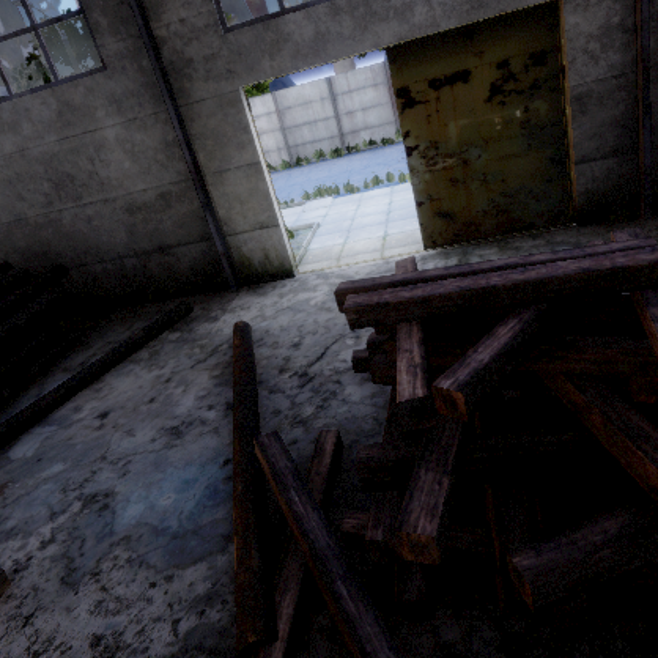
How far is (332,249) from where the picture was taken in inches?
473

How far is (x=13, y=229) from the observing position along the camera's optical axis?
11123 millimetres

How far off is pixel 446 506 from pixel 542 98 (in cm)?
795

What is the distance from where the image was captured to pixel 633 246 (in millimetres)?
3884

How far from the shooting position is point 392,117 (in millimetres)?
24228

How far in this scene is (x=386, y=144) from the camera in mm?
24011

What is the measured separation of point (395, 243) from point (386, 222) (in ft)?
5.75

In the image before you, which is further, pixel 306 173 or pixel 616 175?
pixel 306 173

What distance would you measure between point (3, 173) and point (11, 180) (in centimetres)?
20

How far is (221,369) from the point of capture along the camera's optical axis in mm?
7927

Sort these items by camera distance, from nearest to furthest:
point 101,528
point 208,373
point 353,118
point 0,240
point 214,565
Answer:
point 214,565 < point 101,528 < point 208,373 < point 0,240 < point 353,118

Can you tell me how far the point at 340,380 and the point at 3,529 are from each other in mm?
4221

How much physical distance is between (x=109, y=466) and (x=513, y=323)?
17.0ft

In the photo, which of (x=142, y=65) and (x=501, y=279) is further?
(x=142, y=65)

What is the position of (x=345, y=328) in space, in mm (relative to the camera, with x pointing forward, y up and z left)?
(8073, 53, -261)

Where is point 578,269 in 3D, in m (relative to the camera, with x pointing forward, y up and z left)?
(3.77, 0.46, -1.88)

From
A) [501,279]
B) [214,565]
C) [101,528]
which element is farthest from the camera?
[101,528]

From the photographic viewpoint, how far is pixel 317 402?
651 cm

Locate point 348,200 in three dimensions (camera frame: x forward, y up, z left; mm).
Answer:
(15960, 4212, -630)

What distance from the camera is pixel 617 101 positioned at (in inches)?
320

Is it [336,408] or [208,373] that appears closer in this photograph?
[336,408]

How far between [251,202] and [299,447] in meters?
5.83

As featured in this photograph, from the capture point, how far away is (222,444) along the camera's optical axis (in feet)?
20.5
